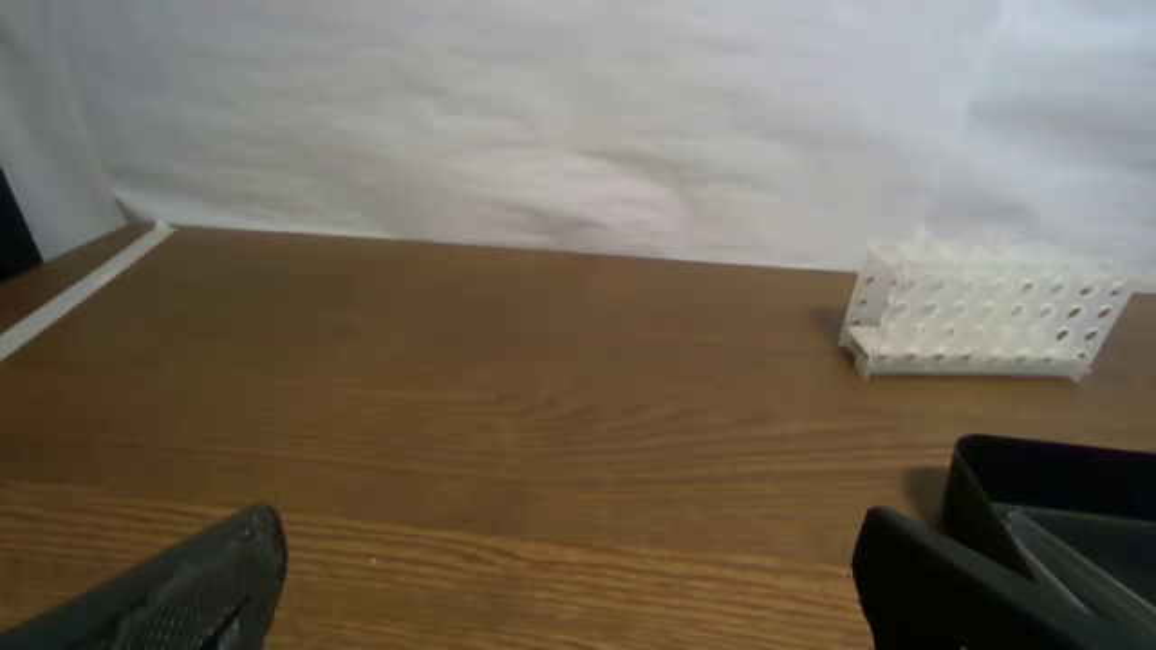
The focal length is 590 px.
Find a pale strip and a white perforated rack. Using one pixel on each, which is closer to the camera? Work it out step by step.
Pale strip: pixel (98, 277), depth ≈ 55.7 cm
White perforated rack: pixel (965, 309), depth ≈ 42.3 cm
Depths: 42.3 < 55.7
Closer to the camera: white perforated rack
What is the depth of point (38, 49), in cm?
58.8
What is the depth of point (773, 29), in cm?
52.0
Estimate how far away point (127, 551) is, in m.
0.292
